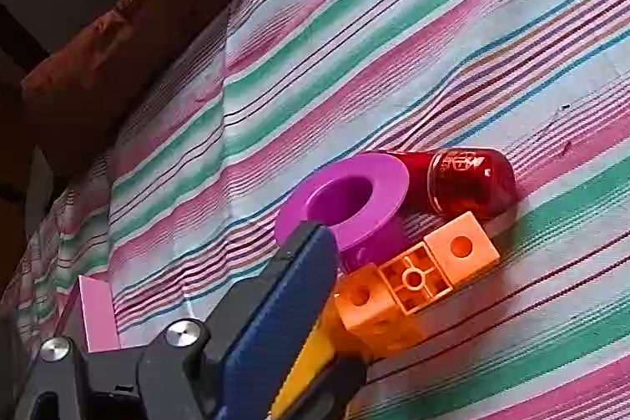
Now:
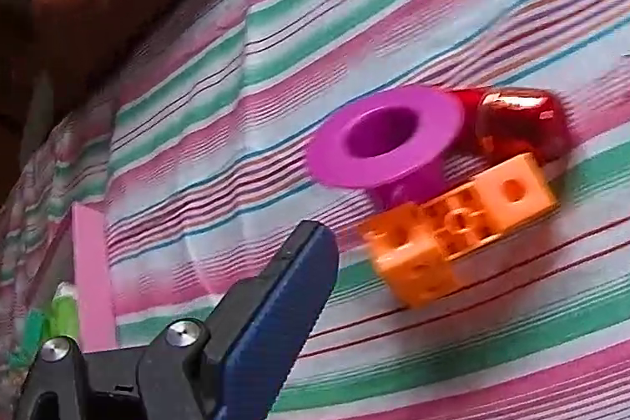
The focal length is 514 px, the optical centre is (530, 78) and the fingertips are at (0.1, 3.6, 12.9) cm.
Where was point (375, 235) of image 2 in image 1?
[341, 295]
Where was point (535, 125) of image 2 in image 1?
[479, 183]
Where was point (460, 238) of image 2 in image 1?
[417, 294]
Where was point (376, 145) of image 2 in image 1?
[338, 213]
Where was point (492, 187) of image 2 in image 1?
[442, 245]
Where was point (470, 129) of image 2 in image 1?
[420, 191]
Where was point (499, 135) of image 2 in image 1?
[446, 196]
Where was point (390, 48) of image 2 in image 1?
[353, 113]
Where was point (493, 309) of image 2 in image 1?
[454, 357]
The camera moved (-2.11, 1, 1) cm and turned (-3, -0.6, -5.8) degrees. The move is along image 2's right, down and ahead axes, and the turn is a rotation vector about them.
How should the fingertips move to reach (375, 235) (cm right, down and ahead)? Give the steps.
In image 1: (341, 295)
Lens distortion: too large to triangulate
Estimated depth ≈ 15.1 cm
Right of the camera ≈ -4.9 cm
Down from the camera ≈ 4.9 cm
From the fingertips = (right, down, depth) - fingertips = (-4.9, 4.9, 15.1) - (0.1, 3.6, 12.9) = (-5.0, 1.3, 2.2) cm
Between the fingers? no
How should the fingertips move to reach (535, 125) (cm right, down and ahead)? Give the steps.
In image 1: (479, 183)
Lens distortion: small
With the camera's turn undone = (479, 183) rotated by (3, 0.6, 5.8) degrees = (476, 150)
Shift in x = 476 - 535 = -59 px
Pixels from centre = 476 - 530 = -54 px
Depth = (focal length · move right - pixels from centre · move ahead) / shift = (514 · (-2.11) - (-54) · 1) / (-59) = (-1084.54 - (-54)) / (-59) = -1030.54 / (-59) = 17.5 cm
Right of the camera = (x - centre x) · depth / focal length = (535 - 530) · 17.5 / 514 = 0.2 cm
Down from the camera = (y - centre y) · depth / focal length = (125 - 78) · 17.5 / 514 = 1.6 cm
From the fingertips = (right, down, depth) - fingertips = (0.2, 1.6, 17.5) - (0.1, 3.6, 12.9) = (0.1, -2.0, 4.6) cm
Between the fingers? no
